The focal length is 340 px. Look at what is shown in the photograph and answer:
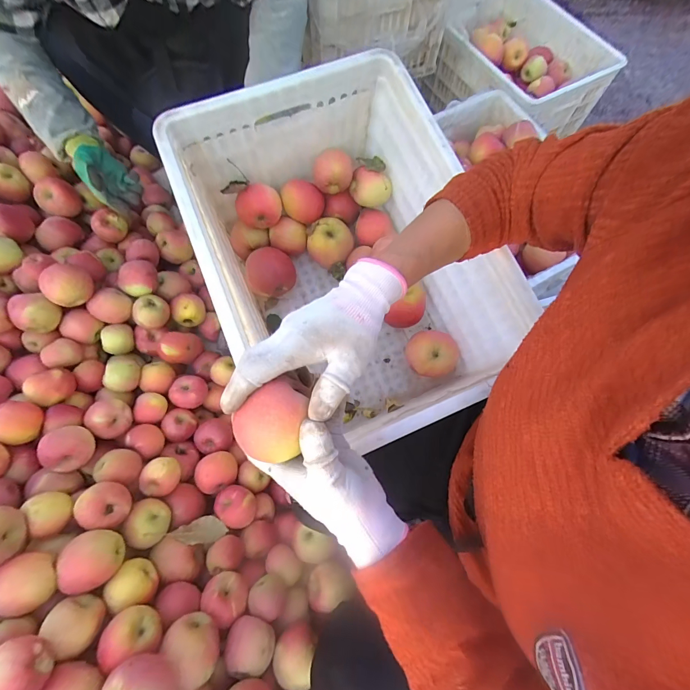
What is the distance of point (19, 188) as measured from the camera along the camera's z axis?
32.65 inches

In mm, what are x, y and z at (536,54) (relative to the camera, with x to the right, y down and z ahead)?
(632, -960, 1129)

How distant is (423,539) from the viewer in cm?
27.9

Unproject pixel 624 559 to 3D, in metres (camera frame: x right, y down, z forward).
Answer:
(0.140, 0.107, 0.171)

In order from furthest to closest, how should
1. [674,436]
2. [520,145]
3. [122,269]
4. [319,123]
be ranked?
[122,269]
[319,123]
[520,145]
[674,436]

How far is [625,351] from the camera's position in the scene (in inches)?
7.43

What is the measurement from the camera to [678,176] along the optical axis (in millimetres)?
188

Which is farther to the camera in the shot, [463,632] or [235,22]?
[235,22]

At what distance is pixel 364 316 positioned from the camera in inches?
10.91

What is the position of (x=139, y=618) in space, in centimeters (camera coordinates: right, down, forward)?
(-31.9, 42.4, 53.0)

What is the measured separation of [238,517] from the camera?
0.711 m

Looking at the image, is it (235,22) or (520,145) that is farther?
(235,22)

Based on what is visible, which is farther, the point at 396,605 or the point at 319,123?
the point at 319,123

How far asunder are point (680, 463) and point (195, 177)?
0.610 m

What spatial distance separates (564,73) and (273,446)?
4.781 ft

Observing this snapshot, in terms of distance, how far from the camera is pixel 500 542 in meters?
0.228

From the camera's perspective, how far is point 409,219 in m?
0.601

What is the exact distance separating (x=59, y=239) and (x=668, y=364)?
1.133m

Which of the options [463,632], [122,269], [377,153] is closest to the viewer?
[463,632]

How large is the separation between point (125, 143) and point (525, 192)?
1.243 meters

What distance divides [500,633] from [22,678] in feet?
1.943

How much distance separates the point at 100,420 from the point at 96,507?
0.558 feet

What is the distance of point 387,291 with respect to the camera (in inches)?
11.23
